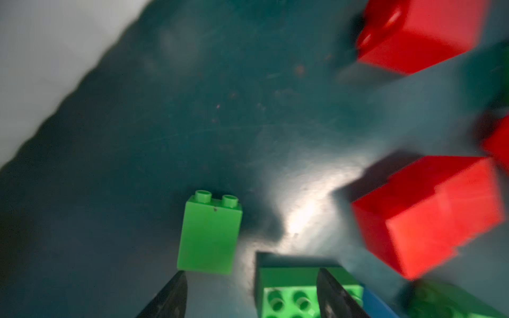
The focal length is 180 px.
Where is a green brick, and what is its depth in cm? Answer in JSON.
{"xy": [442, 300], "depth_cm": 12.9}
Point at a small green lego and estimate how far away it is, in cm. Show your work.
Location: (213, 216)
Edges: (182, 228), (237, 236)
Size in pixels = √((237 - 182)² + (236 - 228)²) = 56 px
Physical size ≈ 3.1 cm
Distance from the camera = focal length · physical size / size in pixels = 180 · 3.1 / 56 = 10.0 cm
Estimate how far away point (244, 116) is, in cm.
10.9
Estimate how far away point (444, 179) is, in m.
0.102
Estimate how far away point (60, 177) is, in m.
0.103
